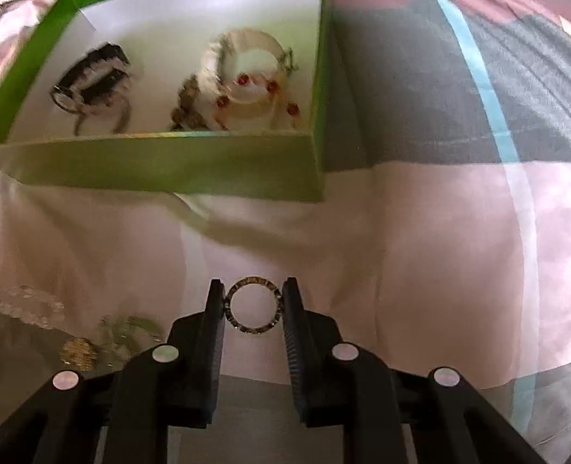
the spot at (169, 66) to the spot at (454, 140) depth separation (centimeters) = 6
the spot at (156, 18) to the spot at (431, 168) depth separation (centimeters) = 9
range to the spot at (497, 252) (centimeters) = 17
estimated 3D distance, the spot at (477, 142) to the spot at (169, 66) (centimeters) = 25
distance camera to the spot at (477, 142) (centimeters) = 19
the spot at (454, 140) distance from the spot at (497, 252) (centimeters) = 8
